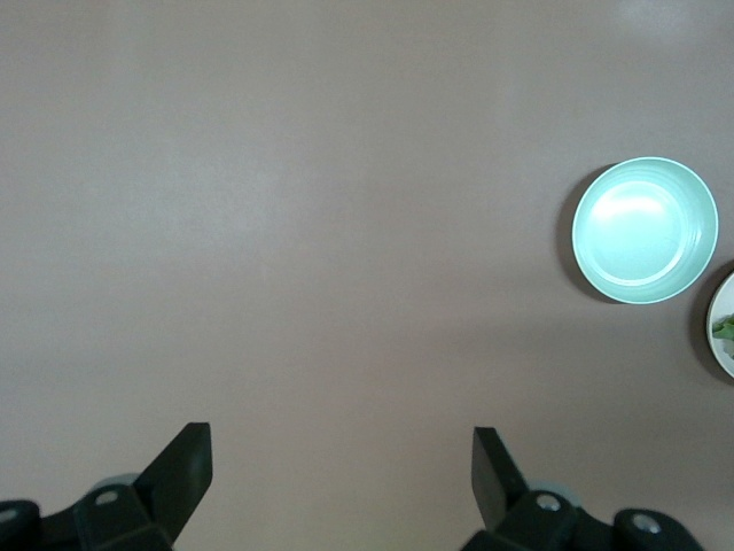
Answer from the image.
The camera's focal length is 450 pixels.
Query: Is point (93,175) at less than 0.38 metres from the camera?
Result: No.
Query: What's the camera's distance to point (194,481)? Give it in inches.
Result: 5.4 inches.
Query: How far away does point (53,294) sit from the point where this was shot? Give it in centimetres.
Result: 63.3 centimetres.
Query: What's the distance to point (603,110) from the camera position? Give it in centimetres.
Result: 60.7 centimetres.
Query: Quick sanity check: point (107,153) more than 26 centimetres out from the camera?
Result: Yes.
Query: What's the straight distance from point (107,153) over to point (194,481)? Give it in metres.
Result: 0.617 metres.
